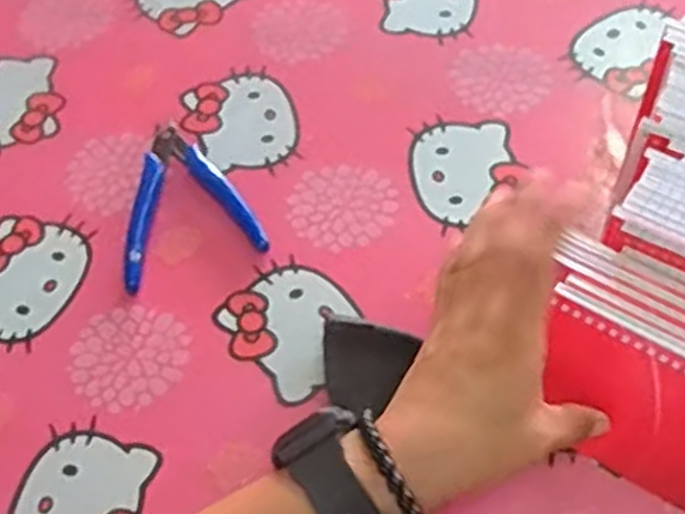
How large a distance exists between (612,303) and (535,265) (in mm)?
55

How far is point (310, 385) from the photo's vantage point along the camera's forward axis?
462 millimetres

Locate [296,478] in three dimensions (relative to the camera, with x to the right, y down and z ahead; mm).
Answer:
(-18, 94, 357)

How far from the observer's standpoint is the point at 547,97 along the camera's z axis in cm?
54.7

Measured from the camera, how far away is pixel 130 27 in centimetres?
61.3

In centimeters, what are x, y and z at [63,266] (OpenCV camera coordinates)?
(-16.5, 0.6, 51.8)

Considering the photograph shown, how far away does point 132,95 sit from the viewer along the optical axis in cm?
58.1

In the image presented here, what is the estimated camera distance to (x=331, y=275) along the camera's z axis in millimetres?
499

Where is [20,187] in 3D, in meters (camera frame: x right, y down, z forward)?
(-0.201, -0.044, 0.550)

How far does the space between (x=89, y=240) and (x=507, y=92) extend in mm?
284

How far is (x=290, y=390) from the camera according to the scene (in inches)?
18.20

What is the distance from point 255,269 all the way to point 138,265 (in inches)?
2.67

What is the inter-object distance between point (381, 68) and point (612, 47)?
15.9 cm

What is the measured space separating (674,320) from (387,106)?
0.812 feet

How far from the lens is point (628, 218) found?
402 mm

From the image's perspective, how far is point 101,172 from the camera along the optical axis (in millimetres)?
551

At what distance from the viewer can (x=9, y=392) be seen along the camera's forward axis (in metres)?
0.482
